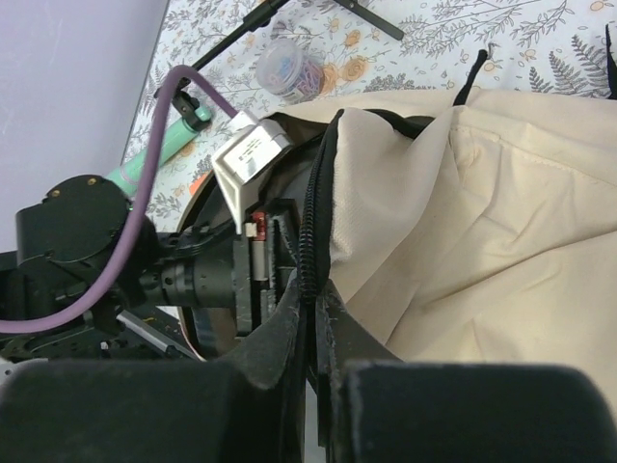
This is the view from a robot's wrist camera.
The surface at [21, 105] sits 0.660 m from the camera.
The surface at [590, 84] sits 0.327 m from the camera.
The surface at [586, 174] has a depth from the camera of 0.279 m.
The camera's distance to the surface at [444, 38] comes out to 0.407 m.
